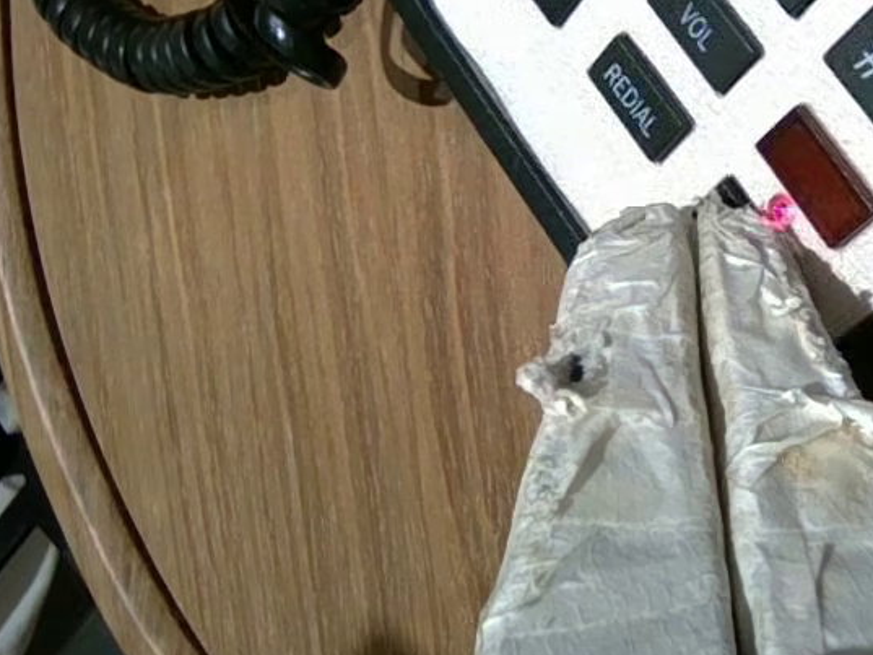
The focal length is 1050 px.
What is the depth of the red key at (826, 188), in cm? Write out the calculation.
Actual span ~ 1.6 cm
Edge pixels: (777, 123), (858, 231)
Apparent span = sqrt((858 - 777)**2 + (231 - 123)**2) = 135 px
Distance = focal length * actual span / apparent span = 1050 * 1.6 / 135 = 12.4 cm
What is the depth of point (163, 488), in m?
0.248
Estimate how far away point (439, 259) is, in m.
0.198
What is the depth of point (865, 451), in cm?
9.1
